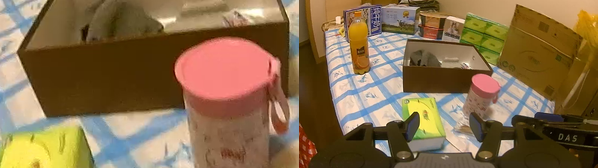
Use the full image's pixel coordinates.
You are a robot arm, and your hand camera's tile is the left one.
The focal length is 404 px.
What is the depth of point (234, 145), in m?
0.371
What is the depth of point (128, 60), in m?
0.489
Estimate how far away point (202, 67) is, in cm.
37.3
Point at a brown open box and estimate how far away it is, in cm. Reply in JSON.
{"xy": [151, 68], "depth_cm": 49.3}
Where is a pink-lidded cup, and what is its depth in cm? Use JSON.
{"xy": [229, 117], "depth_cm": 34.9}
